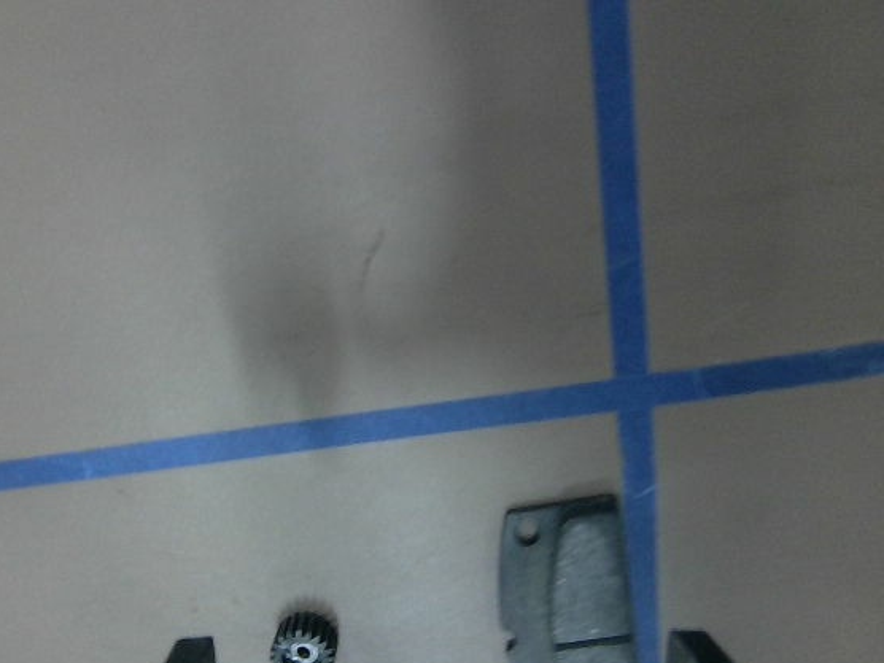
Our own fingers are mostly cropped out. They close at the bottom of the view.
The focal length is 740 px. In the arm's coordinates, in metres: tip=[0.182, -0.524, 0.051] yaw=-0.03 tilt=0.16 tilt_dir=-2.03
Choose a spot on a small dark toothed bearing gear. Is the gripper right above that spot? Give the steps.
Small dark toothed bearing gear: pixel (302, 652)
Where the gripper would land: (435, 507)
Gap right in the picture: about -0.045 m
Gap up in the picture: about -0.050 m
Picture right, in the arm's axes = (cos(yaw), sin(yaw)) = (cos(-0.03), sin(-0.03)) = (1.000, -0.030)
Picture up, in the arm's axes = (-sin(yaw), cos(yaw)) = (0.030, 1.000)
Move = gap right * picture right + gap up * picture up = -0.045 * (1.000, -0.030) + (-0.050) * (0.030, 1.000) = (-0.046, -0.049) m
New position = tip + move = (0.182, -0.524) + (-0.046, -0.049) = (0.136, -0.573) m
Distance to move = sqrt((-0.046)^2 + (-0.049)^2) = 0.067 m
Lined up (within 0.02 m)? 0.067 >= 0.02, so no
